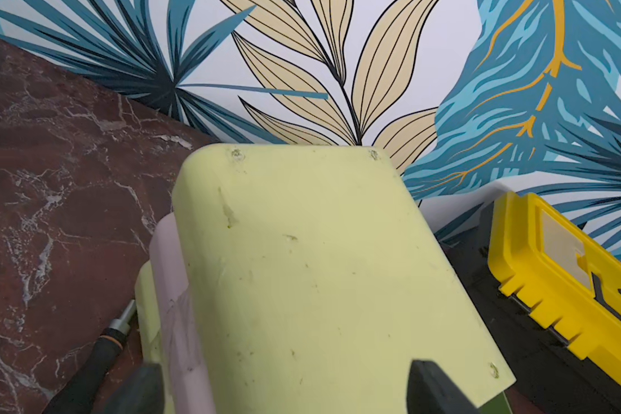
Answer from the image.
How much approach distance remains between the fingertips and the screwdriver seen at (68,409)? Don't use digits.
twelve centimetres

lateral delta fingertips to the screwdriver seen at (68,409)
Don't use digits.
seventeen centimetres to the left

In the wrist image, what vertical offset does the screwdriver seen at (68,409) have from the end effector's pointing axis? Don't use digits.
twenty-one centimetres down

